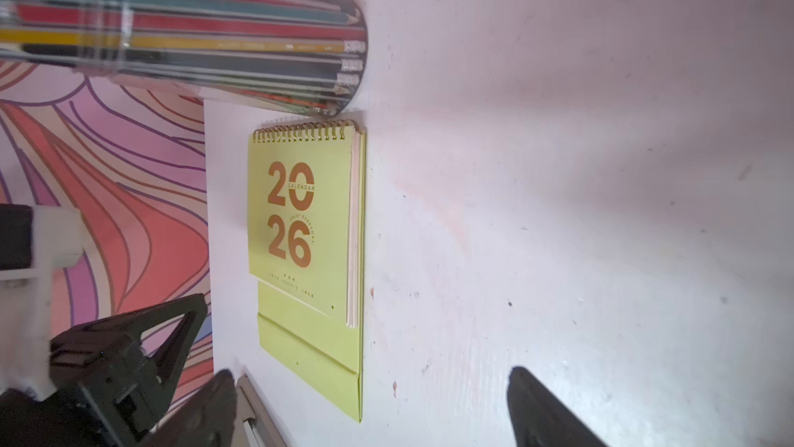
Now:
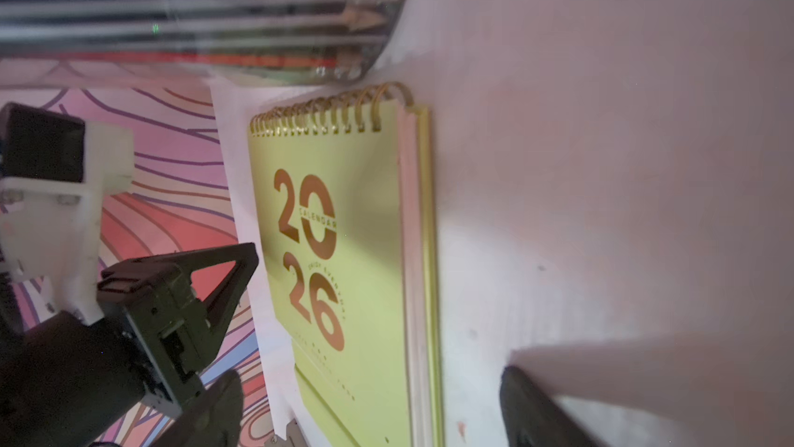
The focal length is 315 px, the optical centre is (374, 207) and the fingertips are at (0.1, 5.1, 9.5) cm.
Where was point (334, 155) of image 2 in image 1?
[318, 151]
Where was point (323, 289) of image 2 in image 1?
[299, 230]
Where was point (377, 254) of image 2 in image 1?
[338, 198]
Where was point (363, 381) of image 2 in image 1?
[321, 282]
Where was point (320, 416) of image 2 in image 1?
[276, 343]
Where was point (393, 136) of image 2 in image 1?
[350, 141]
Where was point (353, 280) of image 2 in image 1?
[322, 217]
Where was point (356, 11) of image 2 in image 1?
[339, 87]
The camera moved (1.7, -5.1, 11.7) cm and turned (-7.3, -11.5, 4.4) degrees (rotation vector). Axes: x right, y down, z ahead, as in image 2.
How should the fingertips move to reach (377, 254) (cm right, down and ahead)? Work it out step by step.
In image 1: (338, 198)
Lens distortion: small
With the camera's turn undone = (338, 198) rotated by (7.3, 11.5, -4.4) degrees = (399, 158)
Parallax in y = 158 − 254 = -96 px
Pixels from centre = 158 − 207 = -49 px
Depth = (focal length × move down − pixels from centre × move ahead) ÷ parallax = (315 × (-5.1) − (-49) × 11.7) ÷ (-96) = (-1606.5 − (-573.3)) ÷ (-96) = -1033.2 ÷ (-96) = 10.8 cm
Right of the camera = (x − centre x) × depth ÷ focal length = (377 − 374) × 10.8 ÷ 315 = 0.1 cm
Down from the camera = (y − centre y) × depth ÷ focal length = (254 − 207) × 10.8 ÷ 315 = 1.6 cm
Offset = (right, down, depth) − fingertips = (0.1, 1.6, 10.8) − (0.1, 5.1, 9.5) = (0.0, -3.5, 1.3) cm
Would the fingertips close on that exact spot? no
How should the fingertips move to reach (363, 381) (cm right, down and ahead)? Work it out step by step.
In image 1: (321, 282)
Lens distortion: small
With the camera's turn undone = (321, 282) rotated by (7.3, 11.5, -4.4) degrees = (389, 241)
Parallax in y = 241 − 381 = -140 px
Pixels from centre = 241 − 207 = 34 px
Depth = (focal length × move down − pixels from centre × move ahead) ÷ parallax = (315 × (-5.1) − 34 × 11.7) ÷ (-140) = (-1606.5 − 397.8) ÷ (-140) = -2004.3 ÷ (-140) = 14.3 cm
Right of the camera ≈ -0.5 cm
Down from the camera ≈ 7.4 cm
Offset = (right, down, depth) − fingertips = (-0.5, 7.4, 14.3) − (0.1, 5.1, 9.5) = (-0.6, 2.3, 4.8) cm
Would the fingertips close on that exact spot? no
